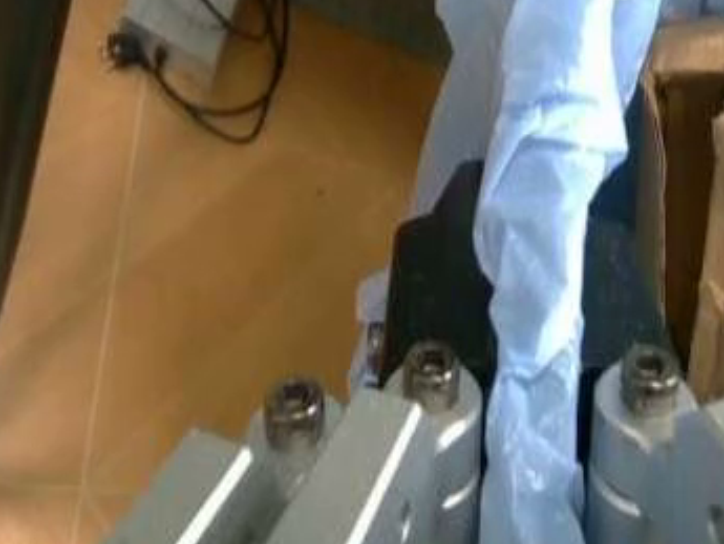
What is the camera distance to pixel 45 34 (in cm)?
35.7

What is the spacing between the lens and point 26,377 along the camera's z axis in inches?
31.77

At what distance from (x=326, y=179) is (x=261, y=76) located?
0.511 ft

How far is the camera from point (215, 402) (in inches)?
34.35

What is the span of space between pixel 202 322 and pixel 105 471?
6.76 inches

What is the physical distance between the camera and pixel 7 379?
2.626 ft

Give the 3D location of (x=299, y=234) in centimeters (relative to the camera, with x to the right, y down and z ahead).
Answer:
(-8.5, -4.2, 99.3)

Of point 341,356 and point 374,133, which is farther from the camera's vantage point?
point 374,133

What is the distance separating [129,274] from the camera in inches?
34.81

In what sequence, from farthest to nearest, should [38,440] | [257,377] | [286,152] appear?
[286,152] → [257,377] → [38,440]

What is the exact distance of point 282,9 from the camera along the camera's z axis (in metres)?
1.110

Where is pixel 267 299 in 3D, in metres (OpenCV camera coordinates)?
(-0.121, 0.026, 0.943)

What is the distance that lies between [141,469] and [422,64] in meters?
0.680

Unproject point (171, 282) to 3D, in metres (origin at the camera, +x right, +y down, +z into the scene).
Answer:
(-0.236, 0.008, 0.902)

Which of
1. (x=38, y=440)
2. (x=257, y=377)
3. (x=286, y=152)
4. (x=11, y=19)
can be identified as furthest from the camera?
(x=286, y=152)

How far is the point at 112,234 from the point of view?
894 millimetres

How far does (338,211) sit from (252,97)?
0.182 m

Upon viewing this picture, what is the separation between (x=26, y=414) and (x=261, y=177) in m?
0.368

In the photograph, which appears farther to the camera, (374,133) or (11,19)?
(374,133)

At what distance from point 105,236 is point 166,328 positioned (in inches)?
4.55

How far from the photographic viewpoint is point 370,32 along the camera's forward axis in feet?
3.774

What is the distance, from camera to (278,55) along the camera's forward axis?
1.078m

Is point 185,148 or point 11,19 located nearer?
point 11,19
